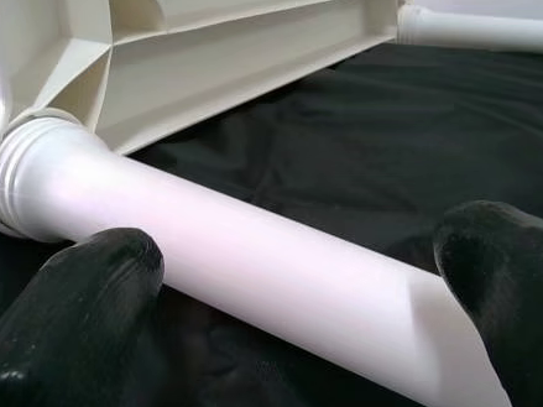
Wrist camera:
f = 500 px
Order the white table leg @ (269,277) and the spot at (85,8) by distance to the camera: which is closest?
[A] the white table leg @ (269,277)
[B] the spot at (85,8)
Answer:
A
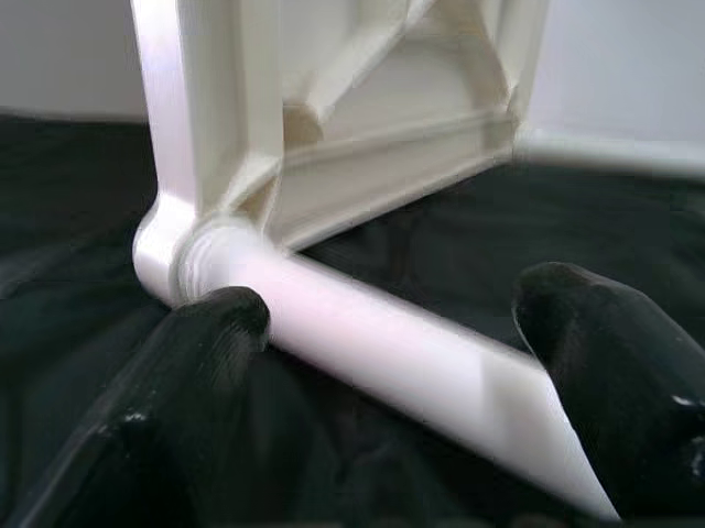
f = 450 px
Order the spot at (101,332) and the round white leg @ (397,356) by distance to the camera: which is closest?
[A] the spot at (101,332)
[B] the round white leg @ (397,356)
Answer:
B
